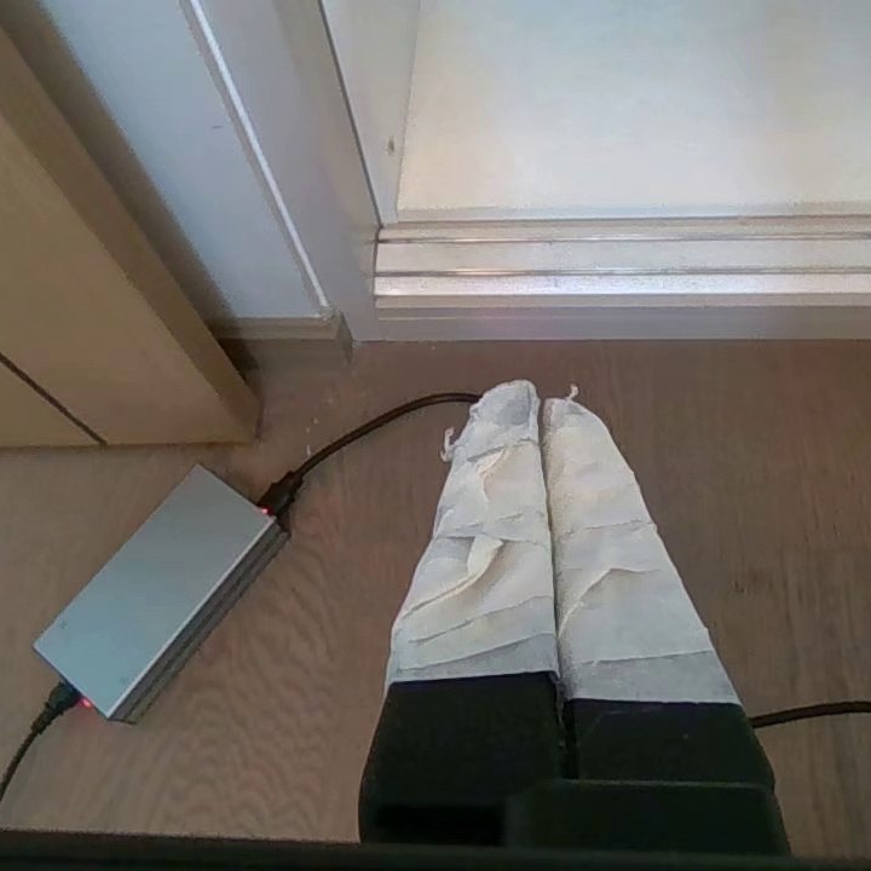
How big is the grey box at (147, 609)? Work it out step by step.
Real size ~ 20.5 cm
Edge pixels: (78, 688), (247, 499)
Size in the image = sqrt((247 - 78)**2 + (688 - 499)**2) = 254 px
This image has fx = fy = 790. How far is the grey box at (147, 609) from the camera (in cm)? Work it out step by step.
Distance from the camera = focal length * real size / size in the image = 790 * 20.5 / 254 = 63.8 cm
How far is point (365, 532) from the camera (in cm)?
74.3
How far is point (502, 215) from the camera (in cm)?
80.4
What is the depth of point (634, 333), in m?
0.805
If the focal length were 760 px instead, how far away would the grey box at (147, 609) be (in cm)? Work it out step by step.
Distance from the camera = focal length * real size / size in the image = 760 * 20.5 / 254 = 61.3 cm
